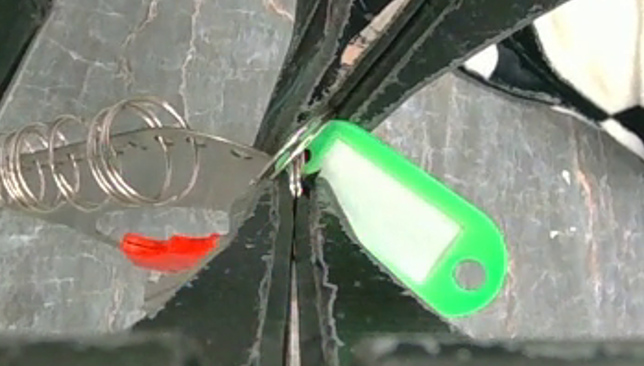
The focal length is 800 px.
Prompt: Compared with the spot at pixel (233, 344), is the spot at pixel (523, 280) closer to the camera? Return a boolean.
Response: False

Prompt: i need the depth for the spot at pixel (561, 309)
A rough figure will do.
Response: About 571 millimetres from the camera.

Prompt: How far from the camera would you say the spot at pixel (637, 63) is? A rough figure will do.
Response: Close to 516 millimetres.

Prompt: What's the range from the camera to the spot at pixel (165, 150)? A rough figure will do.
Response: Roughly 167 millimetres.

